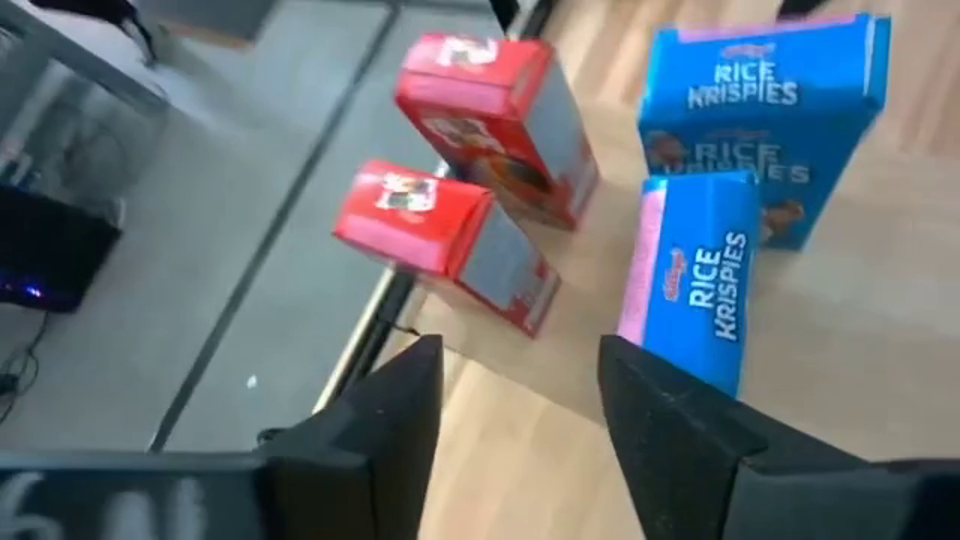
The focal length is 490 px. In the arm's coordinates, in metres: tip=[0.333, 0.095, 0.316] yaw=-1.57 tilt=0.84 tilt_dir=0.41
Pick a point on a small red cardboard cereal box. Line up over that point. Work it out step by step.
Small red cardboard cereal box: pixel (431, 222)
Where the gripper would land: (638, 430)
Offset right in the image ≈ -0.056 m
Offset up in the image ≈ 0.072 m
Image right, in the arm's axes = (cos(yaw), sin(yaw)) = (cos(-1.57), sin(-1.57)) = (0.001, -1.000)
Image up, in the arm's axes = (-sin(yaw), cos(yaw)) = (1.000, 0.001)
Move = offset right * image right + offset up * image up = -0.056 * (0.001, -1.000) + 0.072 * (1.000, 0.001) = (0.072, 0.056) m
Target = tip + move = (0.333, 0.095) + (0.072, 0.056) = (0.405, 0.151) m
Length of the move = sqrt(0.072^2 + 0.056^2) = 0.091 m
Lined up already (within 0.02 m)? 0.091 >= 0.02, so no
